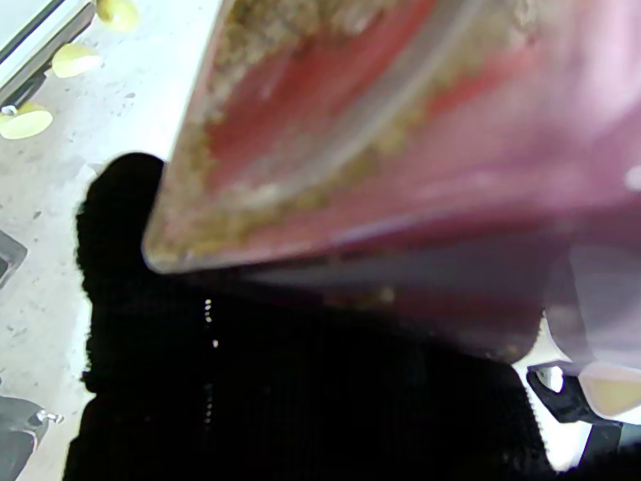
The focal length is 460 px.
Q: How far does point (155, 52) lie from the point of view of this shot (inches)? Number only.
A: 22.1
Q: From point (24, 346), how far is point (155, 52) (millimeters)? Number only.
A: 344
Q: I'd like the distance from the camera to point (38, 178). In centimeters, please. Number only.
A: 51.0
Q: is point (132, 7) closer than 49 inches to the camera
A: yes
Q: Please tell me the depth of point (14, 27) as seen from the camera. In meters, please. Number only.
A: 0.510
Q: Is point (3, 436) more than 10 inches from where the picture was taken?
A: yes
